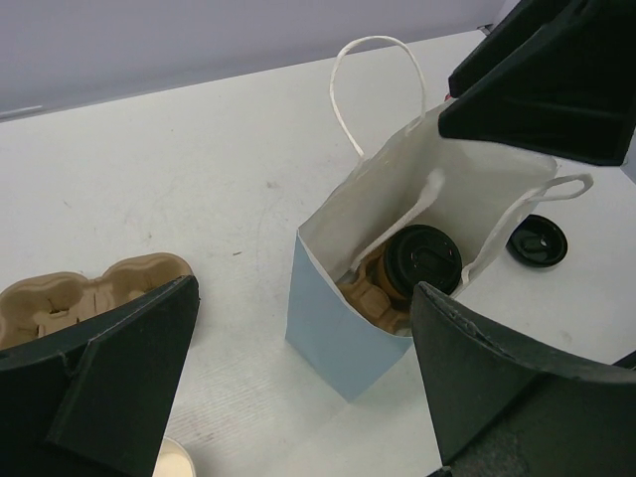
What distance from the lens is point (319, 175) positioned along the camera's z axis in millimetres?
631

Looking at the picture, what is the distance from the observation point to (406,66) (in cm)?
79.6

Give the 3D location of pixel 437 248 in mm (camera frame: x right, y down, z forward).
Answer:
(134, 7, 431)

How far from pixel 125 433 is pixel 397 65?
83.6 cm

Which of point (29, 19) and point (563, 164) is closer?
point (29, 19)

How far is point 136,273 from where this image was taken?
0.463 metres

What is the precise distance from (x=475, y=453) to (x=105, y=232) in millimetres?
564

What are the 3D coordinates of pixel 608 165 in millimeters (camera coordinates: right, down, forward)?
(124, -33, 164)

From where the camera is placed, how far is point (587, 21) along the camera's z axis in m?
0.138

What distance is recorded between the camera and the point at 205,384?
460 millimetres

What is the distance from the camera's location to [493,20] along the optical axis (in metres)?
0.928

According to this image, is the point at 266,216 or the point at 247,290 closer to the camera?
the point at 247,290

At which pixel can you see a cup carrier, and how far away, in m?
[370, 292], 0.481 m

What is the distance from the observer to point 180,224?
0.560m

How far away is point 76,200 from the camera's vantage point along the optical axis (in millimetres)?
560

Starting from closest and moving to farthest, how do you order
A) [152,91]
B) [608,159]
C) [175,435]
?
[608,159] < [175,435] < [152,91]

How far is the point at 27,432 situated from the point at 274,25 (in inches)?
30.50

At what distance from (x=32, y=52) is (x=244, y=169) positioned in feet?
1.179
